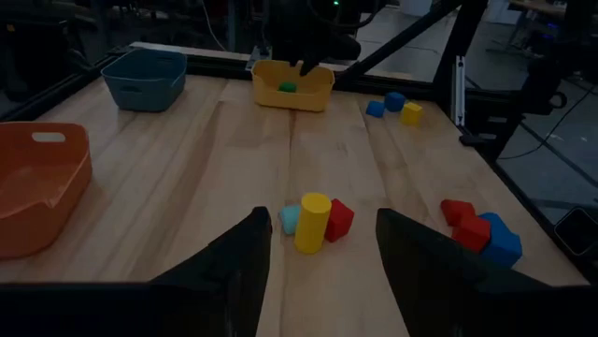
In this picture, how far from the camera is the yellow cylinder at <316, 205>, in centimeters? The yellow cylinder at <316, 205> sits about 28.3 centimeters away.
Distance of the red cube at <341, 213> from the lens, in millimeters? I'd say 320 millimeters.
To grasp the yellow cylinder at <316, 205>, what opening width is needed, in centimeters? Best guess: 2.7 centimeters.
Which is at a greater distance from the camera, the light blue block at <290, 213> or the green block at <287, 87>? Looks like the green block.
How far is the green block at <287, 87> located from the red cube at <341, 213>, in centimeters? I'd say 34.4 centimeters.
